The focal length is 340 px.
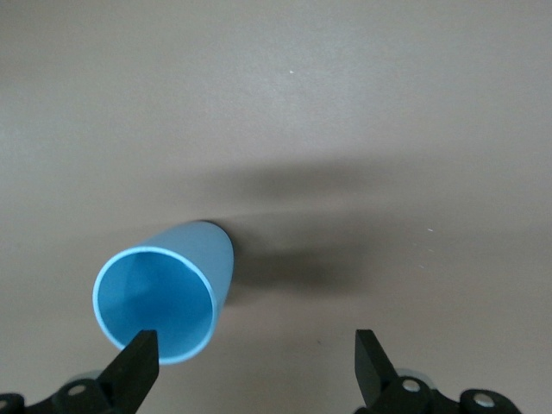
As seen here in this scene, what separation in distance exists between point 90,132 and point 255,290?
20.1cm

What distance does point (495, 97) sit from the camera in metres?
0.258

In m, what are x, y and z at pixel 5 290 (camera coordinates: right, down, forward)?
(-0.272, 0.079, 0.330)

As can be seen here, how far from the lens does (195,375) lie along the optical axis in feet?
1.113

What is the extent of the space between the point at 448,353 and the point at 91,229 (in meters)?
0.353

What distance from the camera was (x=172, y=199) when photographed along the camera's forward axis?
0.295m

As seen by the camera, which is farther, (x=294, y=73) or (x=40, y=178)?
(x=40, y=178)

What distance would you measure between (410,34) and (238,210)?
19.5cm

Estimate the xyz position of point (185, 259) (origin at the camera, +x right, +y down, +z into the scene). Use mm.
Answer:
(-56, 29, 199)

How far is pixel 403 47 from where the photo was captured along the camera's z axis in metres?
0.254

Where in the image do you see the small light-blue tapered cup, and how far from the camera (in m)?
[168, 289], 0.279 m

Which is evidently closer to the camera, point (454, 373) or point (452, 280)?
point (452, 280)

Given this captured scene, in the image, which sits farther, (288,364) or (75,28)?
(288,364)

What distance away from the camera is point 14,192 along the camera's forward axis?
11.97 inches

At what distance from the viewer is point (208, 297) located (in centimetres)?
28.5

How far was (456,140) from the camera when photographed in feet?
0.877

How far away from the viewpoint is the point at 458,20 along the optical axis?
24.7 cm

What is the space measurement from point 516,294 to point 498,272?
0.093 ft
